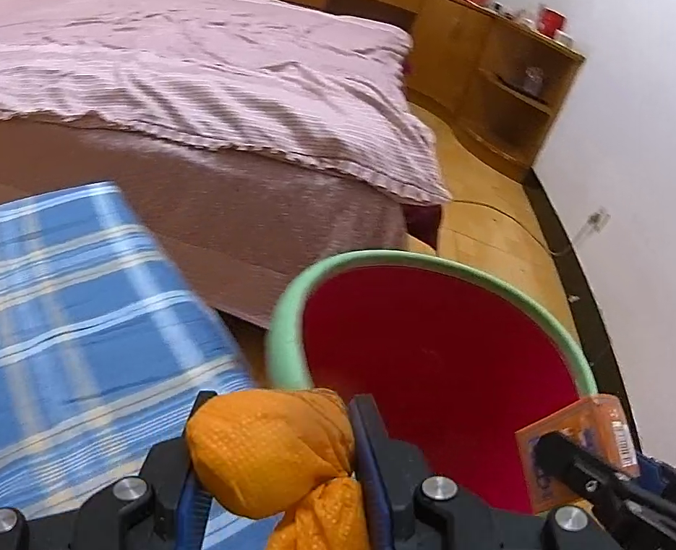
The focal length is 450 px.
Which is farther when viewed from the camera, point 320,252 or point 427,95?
point 427,95

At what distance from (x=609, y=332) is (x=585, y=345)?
0.369 ft

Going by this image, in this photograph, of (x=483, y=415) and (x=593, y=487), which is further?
(x=483, y=415)

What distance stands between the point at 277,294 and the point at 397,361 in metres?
0.402

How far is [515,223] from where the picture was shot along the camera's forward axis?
1877mm

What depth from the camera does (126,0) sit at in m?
1.360

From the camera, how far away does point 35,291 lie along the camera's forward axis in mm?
254

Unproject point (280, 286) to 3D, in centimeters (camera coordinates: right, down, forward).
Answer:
(-10.1, 1.9, 77.1)

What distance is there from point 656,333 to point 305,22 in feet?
5.182

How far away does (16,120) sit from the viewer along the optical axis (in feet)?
2.103

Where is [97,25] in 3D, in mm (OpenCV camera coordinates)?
(-700, -766, 1042)

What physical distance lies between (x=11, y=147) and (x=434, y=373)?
839mm

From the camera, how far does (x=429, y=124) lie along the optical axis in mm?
2522

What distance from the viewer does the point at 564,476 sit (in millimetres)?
159

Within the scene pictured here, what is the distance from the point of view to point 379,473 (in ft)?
0.268

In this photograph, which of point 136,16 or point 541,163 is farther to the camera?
point 541,163

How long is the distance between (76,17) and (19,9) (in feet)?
1.239

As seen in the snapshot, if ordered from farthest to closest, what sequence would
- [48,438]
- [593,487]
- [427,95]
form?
[427,95], [48,438], [593,487]

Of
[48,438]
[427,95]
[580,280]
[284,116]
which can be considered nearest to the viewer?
[48,438]

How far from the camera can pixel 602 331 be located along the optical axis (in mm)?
1274

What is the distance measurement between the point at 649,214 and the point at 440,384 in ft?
4.056

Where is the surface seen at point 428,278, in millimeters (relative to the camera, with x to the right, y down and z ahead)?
(77, 3, 375)

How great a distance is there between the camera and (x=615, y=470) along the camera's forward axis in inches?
5.63
